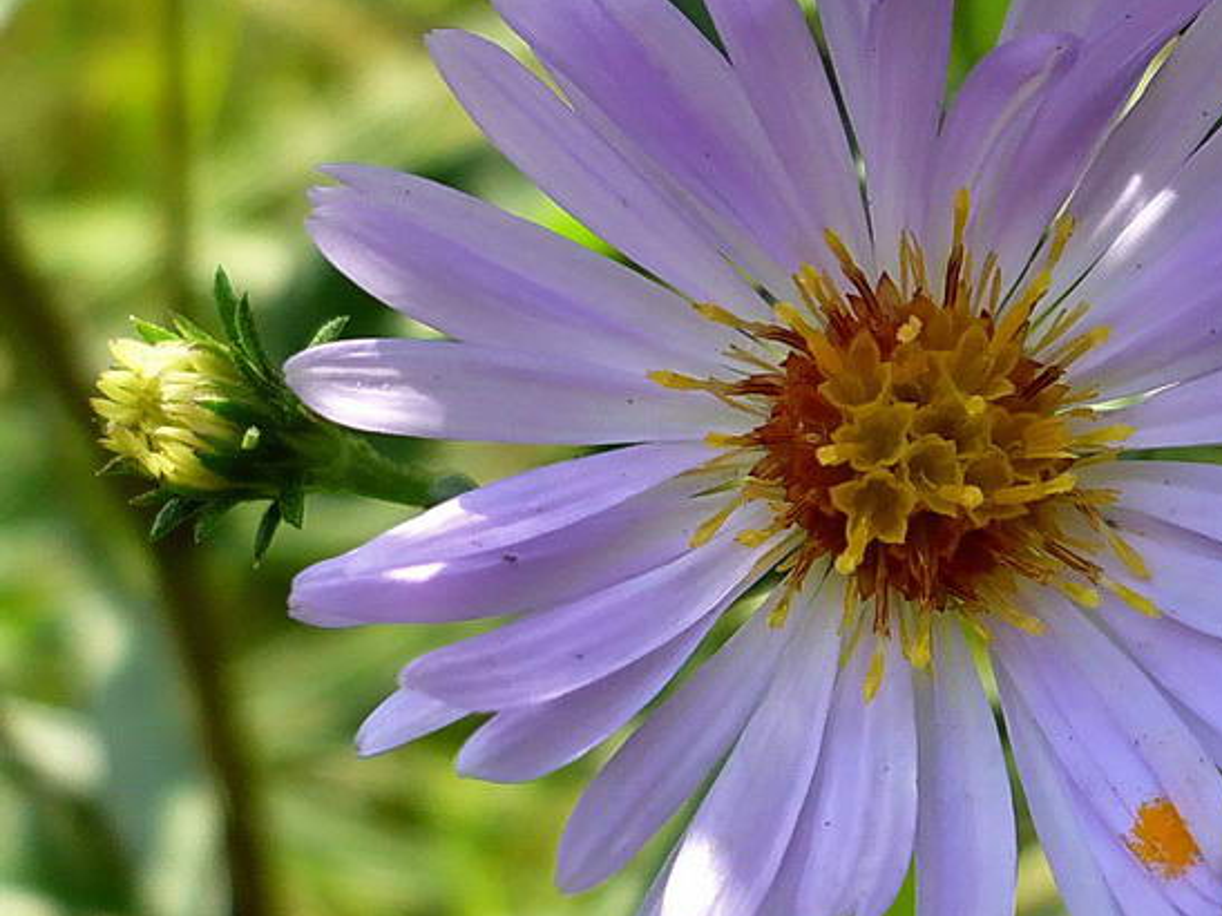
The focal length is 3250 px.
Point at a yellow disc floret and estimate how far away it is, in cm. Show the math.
Pixel: (923, 441)
Endpoints: (727, 320), (1133, 597)
Apparent size = √((1133 - 727)² + (597 - 320)²) = 491 px
Actual size ≈ 1.4 cm
Depth = focal length × actual size / apparent size = 3250 × 1.4 / 491 = 9.3 cm
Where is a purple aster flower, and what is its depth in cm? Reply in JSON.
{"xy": [905, 447], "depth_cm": 8.9}
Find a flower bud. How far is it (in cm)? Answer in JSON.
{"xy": [168, 412], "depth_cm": 8.3}
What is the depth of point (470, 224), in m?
0.082
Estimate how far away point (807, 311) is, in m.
0.091
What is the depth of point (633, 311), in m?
0.088
